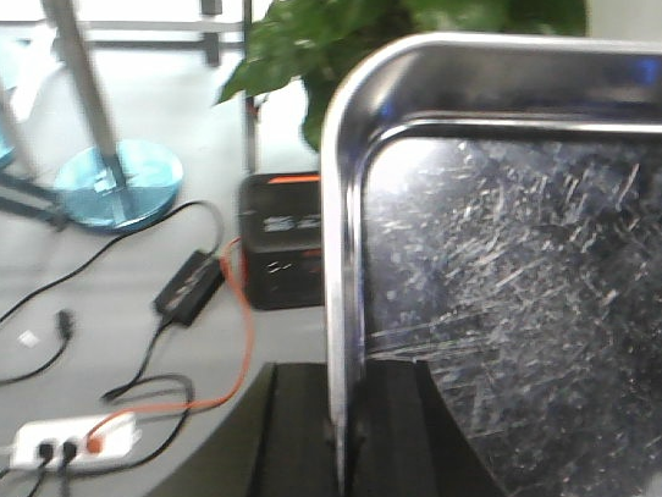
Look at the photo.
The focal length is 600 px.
**the depth at the power strip at (58,442)? Use cm.**
116.0 cm

**Does the camera see the spot at (302,465) from a shorter distance than the spot at (150,87)?**
yep

**how far between the power strip at (58,442) and the spot at (302,465)
Use cm.**
122.9 cm

